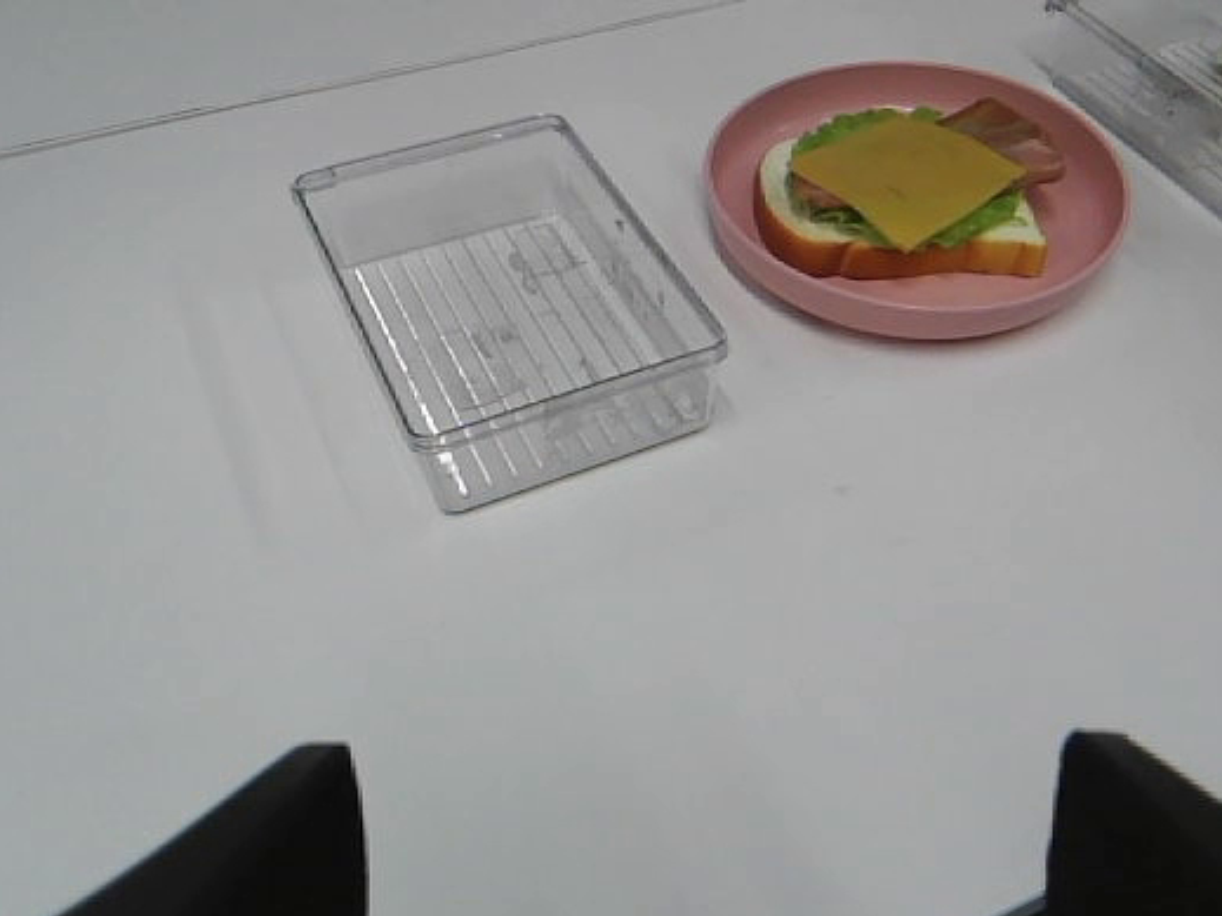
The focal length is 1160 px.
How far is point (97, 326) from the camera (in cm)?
53.8
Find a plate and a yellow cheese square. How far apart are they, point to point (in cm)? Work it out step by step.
Plate: at (1081, 210), depth: about 58.6 cm
Yellow cheese square: at (910, 175), depth: about 56.4 cm
Difference in the image plane: about 9.1 cm
Depth difference = 58.6 - 56.4 = 2.2 cm
Total distance = sqrt(difference in the image plane^2 + depth difference^2) = sqrt(9.1^2 + 2.2^2) = 9.4 cm
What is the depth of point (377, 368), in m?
0.459
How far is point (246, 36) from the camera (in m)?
0.710
